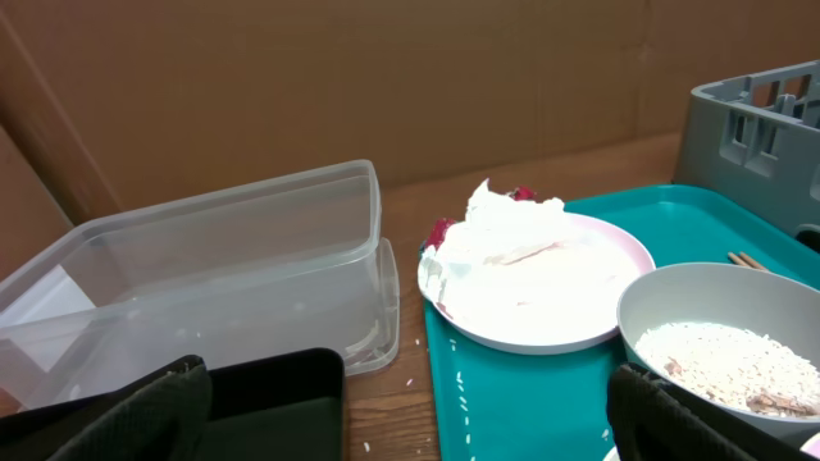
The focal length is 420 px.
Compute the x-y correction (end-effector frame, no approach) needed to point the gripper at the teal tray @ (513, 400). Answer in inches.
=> 2.7 inches right, 5.8 inches down
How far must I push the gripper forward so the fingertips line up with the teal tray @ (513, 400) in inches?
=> 5.0 inches
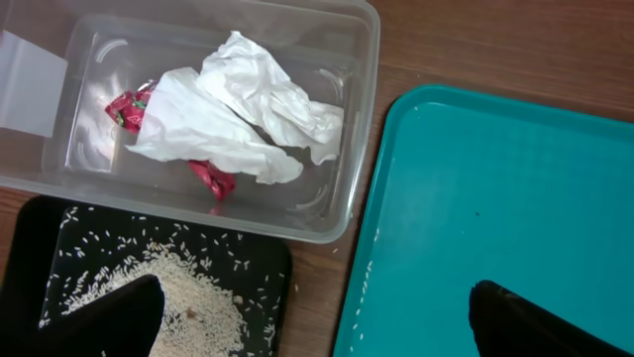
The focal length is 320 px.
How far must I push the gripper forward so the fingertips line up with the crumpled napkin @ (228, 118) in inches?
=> 9.1 inches
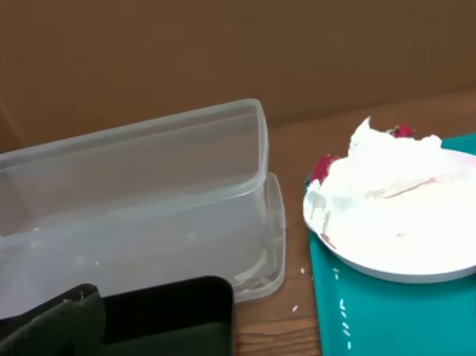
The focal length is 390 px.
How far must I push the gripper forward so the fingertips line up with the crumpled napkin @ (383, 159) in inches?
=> 10.9 inches
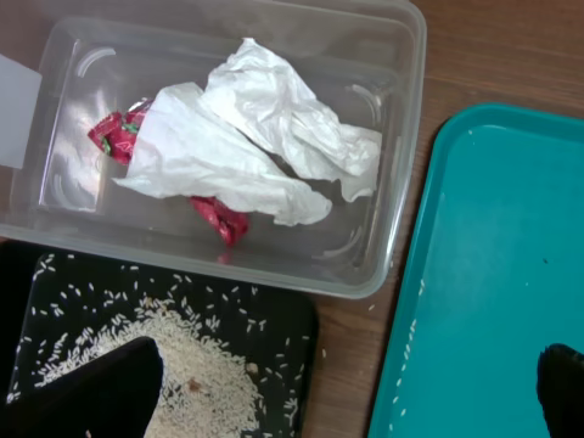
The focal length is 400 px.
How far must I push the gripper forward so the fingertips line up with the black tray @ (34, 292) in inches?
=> 8.1 inches
